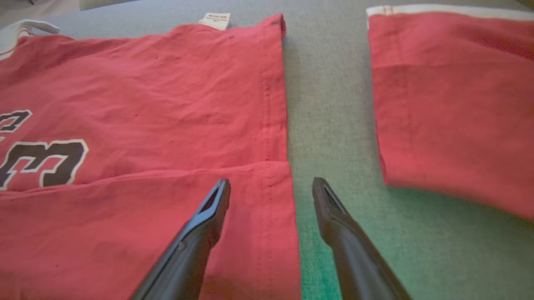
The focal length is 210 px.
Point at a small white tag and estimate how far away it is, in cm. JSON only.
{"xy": [215, 20], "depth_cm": 21.2}
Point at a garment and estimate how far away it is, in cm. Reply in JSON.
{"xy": [145, 117], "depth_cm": 14.8}
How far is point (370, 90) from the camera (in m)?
0.16
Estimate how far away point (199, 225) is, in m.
0.08
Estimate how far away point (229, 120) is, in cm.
14.3
